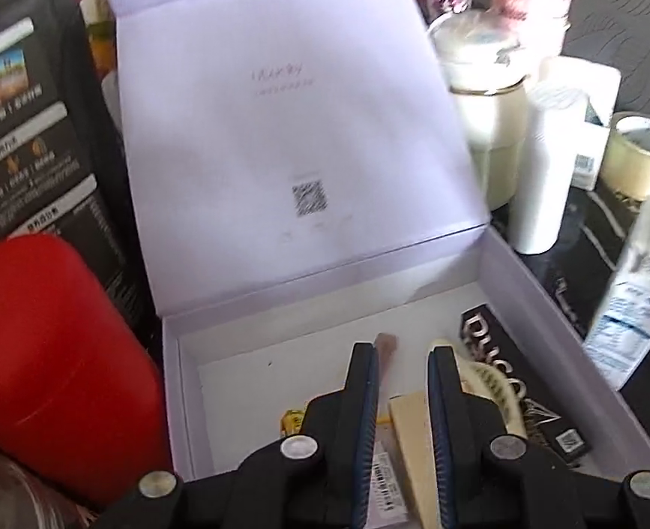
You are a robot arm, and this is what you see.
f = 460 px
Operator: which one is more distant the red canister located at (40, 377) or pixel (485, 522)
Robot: the red canister located at (40, 377)
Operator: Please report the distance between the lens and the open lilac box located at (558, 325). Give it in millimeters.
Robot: approximately 236 millimetres
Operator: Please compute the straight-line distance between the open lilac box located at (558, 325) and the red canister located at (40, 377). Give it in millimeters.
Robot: approximately 260 millimetres
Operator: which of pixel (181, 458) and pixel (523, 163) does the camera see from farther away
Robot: pixel (523, 163)
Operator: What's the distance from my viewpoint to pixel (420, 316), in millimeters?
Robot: approximately 314 millimetres
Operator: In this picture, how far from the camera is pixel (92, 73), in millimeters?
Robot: approximately 230 millimetres
